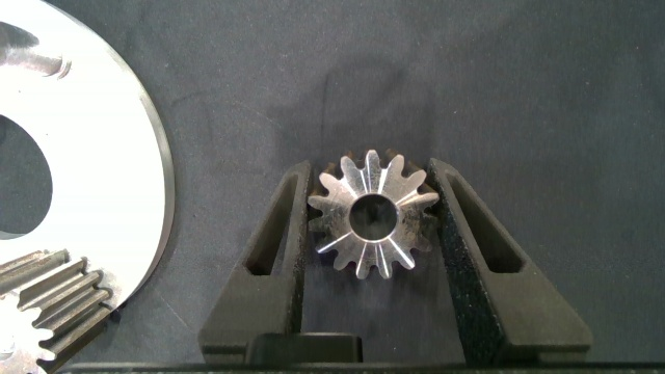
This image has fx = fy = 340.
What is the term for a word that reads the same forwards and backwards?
A palindrome
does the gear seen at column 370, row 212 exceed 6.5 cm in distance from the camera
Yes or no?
yes
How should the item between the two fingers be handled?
Grip it firmly without damaging its teeth.
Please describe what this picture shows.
A silver metal gear is positioned between two dark gripper jaws above a dark surface, with a pale round part and other toothed metal parts at the left.
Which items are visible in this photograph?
A toothed metal gear, two dark gripper jaws, a pale ring-shaped part and further toothed metal parts are visible on a dark surface.
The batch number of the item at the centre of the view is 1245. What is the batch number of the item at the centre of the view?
The batch number is 1245.
